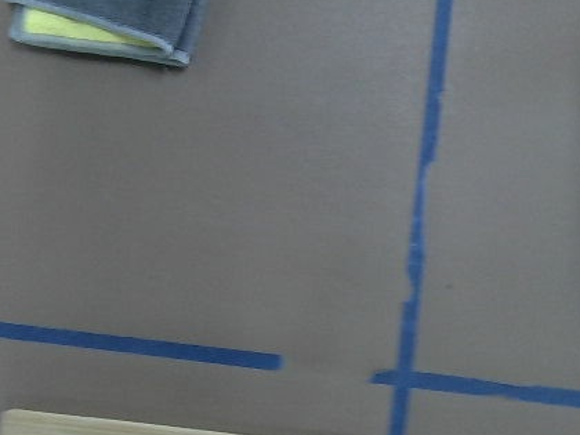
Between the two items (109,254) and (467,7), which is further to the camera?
(467,7)

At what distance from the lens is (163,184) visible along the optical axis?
1.308 feet

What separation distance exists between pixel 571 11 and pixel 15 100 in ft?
1.175

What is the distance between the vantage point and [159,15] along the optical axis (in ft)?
1.306

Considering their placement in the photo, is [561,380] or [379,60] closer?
[561,380]

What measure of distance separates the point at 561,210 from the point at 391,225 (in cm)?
10.2

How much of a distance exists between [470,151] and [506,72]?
56 mm

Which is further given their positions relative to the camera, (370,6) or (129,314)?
(370,6)

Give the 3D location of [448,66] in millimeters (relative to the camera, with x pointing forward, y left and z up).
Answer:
(418, -99, 94)

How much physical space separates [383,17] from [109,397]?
0.964ft

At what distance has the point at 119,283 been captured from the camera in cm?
38.7

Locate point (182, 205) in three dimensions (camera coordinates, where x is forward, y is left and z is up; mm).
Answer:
(397, 67, 8)

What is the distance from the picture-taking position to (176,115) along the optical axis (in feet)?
1.335

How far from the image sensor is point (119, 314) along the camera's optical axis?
0.383 metres

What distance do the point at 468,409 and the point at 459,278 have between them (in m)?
0.077

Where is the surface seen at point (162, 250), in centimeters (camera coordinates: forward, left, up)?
(39.1, 7.9, -2.1)

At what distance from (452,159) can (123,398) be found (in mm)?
249

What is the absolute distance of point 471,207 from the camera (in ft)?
1.319

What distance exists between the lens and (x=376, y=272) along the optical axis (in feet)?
1.290

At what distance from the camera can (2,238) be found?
1.276ft

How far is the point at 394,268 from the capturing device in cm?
39.4
